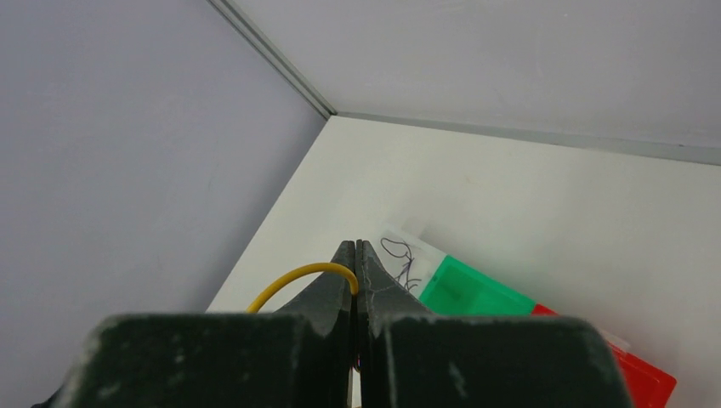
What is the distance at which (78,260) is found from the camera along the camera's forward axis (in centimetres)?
68.3

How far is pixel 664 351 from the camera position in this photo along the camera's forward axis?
366 mm

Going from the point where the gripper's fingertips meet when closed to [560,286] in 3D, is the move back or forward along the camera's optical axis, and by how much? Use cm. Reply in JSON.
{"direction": "forward", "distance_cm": 29.8}

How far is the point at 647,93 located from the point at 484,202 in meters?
0.24

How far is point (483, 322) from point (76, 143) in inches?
31.41

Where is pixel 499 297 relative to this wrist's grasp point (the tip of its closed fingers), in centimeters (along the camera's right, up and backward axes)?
(16.2, -8.8, -26.7)

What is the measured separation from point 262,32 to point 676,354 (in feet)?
2.75

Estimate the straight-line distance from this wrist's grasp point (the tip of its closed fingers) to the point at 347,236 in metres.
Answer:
0.55

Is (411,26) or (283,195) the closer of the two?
(411,26)

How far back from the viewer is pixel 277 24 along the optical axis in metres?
0.71

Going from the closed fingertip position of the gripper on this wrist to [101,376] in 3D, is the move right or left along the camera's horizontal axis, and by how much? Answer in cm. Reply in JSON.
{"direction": "left", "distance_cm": 2.0}

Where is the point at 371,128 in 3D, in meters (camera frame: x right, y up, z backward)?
(0.028, 0.169, -0.811)

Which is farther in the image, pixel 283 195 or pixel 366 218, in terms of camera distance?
pixel 283 195

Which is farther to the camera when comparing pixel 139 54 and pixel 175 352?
pixel 139 54

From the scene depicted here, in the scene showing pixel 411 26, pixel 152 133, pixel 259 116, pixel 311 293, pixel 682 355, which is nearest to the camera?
pixel 311 293

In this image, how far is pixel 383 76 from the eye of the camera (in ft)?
2.23

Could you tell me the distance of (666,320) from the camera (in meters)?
0.38

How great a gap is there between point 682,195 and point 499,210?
207 millimetres

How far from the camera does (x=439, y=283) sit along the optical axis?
462 millimetres

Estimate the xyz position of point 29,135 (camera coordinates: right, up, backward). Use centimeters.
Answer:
(-53.8, 11.4, -59.6)

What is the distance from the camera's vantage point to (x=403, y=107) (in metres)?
0.74

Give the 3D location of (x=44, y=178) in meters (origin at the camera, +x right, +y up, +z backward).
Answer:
(-0.536, 0.047, -0.622)

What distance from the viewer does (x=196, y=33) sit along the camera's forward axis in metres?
0.72

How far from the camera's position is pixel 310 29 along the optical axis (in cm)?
66.9

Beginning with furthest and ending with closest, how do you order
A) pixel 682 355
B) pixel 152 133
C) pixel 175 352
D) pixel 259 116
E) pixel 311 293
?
pixel 259 116 > pixel 152 133 > pixel 682 355 > pixel 311 293 > pixel 175 352

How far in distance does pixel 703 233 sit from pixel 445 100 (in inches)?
15.47

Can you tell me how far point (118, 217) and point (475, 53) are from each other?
70.2 cm
